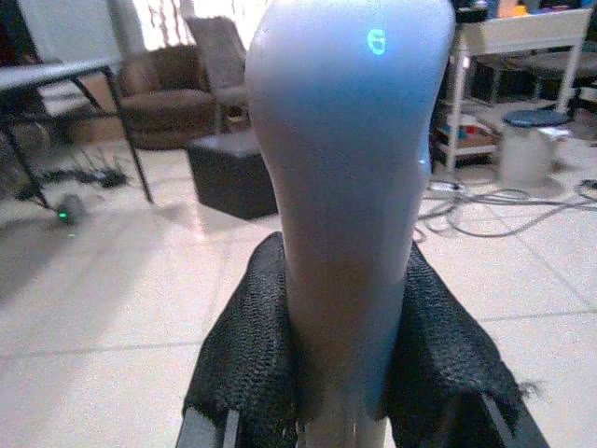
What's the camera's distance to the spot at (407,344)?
Its depth is about 2.5 inches.
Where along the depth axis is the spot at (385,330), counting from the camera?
Estimated at 2.4 inches.
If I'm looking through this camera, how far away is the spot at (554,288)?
Around 40.6 inches.
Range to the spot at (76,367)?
The spot at (76,367) sits about 36.5 inches away.
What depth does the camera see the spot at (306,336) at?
It's roughly 2.4 inches from the lens.
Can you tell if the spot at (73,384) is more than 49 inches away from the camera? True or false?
false
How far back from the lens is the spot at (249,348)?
It's 2.3 inches away.
